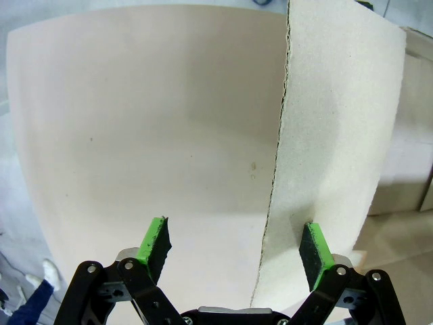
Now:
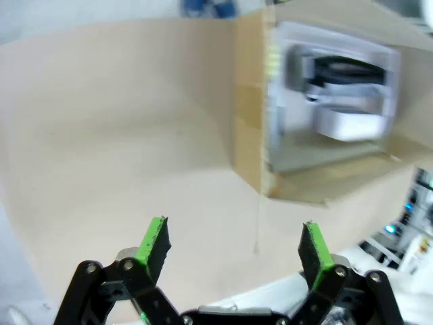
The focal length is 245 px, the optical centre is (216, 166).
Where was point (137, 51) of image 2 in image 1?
[212, 49]
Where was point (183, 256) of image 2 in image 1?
[224, 292]
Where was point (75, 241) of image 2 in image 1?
[106, 255]
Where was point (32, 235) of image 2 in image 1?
[59, 238]
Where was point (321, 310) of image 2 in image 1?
on the gripper
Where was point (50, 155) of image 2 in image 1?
[86, 164]
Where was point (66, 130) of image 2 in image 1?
[107, 139]
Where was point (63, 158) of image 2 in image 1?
[101, 170]
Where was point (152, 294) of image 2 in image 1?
on the gripper
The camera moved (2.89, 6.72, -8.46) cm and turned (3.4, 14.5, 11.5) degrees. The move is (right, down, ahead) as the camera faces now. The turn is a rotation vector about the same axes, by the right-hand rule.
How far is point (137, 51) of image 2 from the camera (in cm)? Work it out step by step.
In image 1: (212, 49)
Lens distortion: too large to triangulate
Depth ≈ 30.3 cm
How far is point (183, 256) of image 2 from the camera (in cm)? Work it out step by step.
In image 1: (224, 292)
Lens distortion: too large to triangulate
Depth ≈ 46.1 cm
